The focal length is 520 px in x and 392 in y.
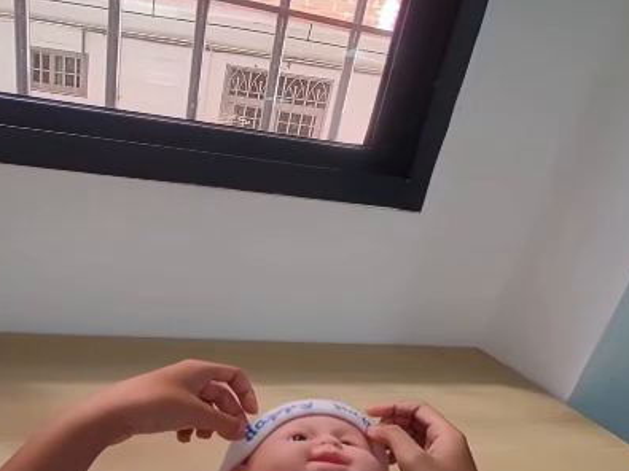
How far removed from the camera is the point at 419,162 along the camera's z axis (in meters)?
0.755

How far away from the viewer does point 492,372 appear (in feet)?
2.414

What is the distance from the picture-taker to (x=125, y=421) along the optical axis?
10.71 inches

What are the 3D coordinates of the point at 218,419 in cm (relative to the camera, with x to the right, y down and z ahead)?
(-6.3, 15.9, 31.8)

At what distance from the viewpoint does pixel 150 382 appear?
295 millimetres

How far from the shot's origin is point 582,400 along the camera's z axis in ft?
2.251

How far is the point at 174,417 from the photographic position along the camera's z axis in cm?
29.4

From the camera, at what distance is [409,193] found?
77.1 centimetres

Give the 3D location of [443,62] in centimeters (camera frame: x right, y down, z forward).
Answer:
(16.5, -29.1, 73.1)

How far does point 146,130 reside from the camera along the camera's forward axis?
66.7 cm

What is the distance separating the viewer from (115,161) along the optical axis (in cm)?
67.8
